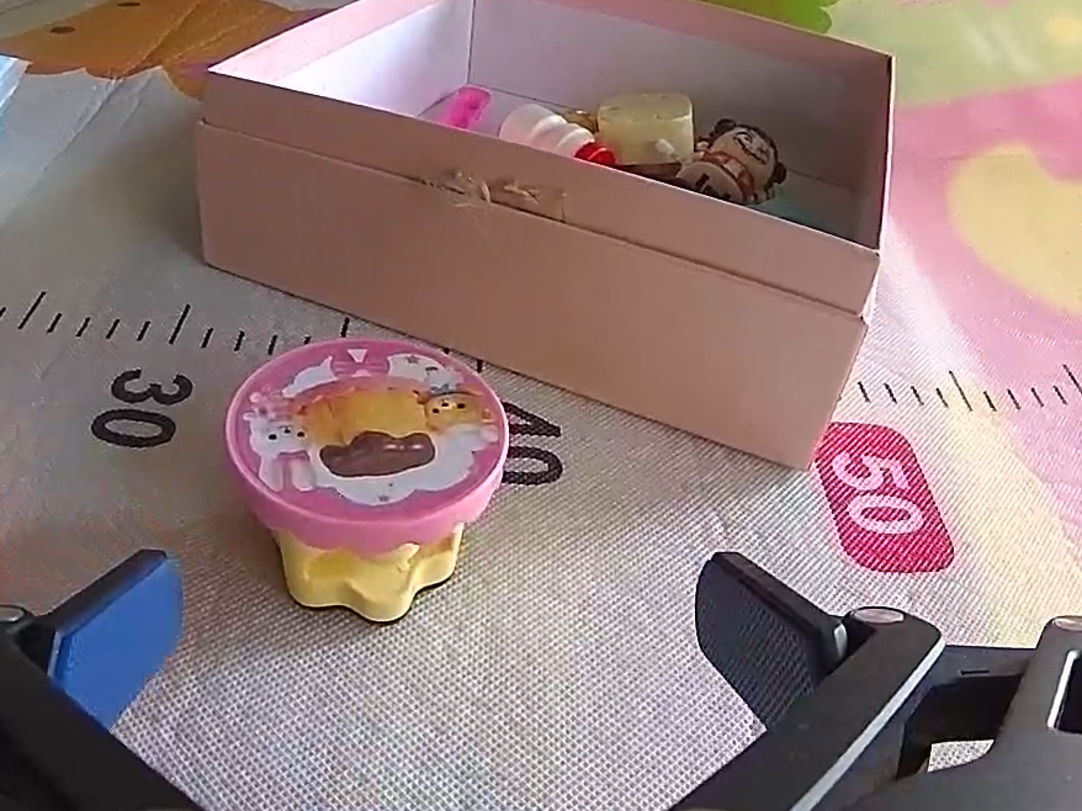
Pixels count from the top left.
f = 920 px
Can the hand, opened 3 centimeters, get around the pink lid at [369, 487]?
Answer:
No.
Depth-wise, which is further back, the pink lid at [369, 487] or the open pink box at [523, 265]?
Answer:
The open pink box.
